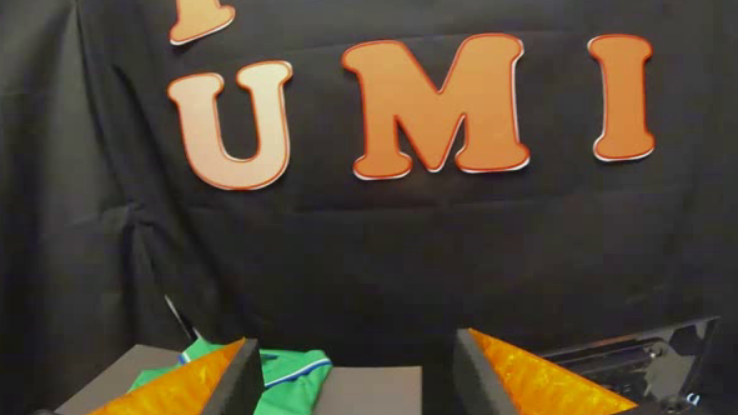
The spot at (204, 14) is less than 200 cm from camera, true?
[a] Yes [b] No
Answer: [a] Yes
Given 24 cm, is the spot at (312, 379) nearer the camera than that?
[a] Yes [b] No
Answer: [b] No
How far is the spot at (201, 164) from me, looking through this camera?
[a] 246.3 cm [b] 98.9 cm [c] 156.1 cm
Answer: [b] 98.9 cm
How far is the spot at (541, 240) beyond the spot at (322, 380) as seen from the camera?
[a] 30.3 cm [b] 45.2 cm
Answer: [b] 45.2 cm
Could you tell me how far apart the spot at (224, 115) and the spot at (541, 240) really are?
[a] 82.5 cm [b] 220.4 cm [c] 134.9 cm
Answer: [a] 82.5 cm
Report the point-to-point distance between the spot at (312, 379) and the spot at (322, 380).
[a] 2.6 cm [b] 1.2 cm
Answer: [b] 1.2 cm
